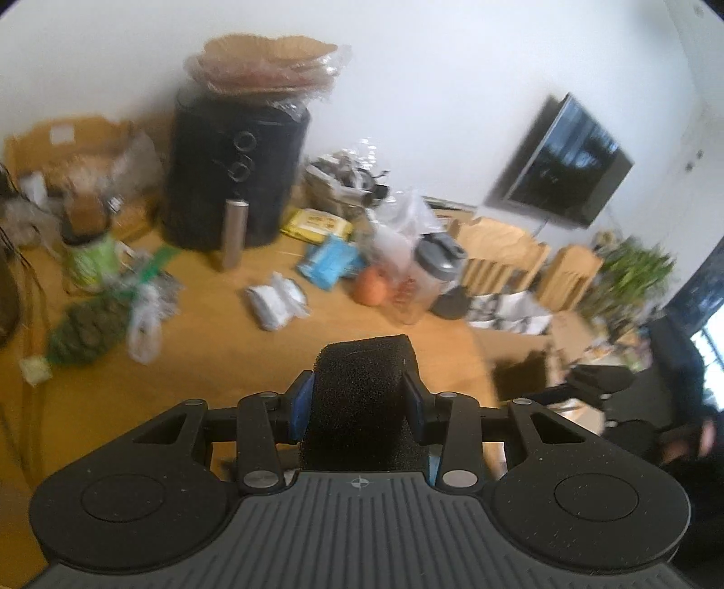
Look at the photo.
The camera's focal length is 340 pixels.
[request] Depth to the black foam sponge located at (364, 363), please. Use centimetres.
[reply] I'd estimate 13.7 centimetres.
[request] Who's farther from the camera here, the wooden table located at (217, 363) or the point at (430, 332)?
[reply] Farther: the point at (430, 332)
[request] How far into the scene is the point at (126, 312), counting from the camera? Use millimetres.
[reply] Around 411 millimetres.
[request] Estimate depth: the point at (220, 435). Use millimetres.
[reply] 82 millimetres or so.
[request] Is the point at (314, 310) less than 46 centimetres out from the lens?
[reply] No
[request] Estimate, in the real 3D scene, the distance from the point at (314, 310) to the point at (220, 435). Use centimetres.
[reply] About 50.7 centimetres apart.
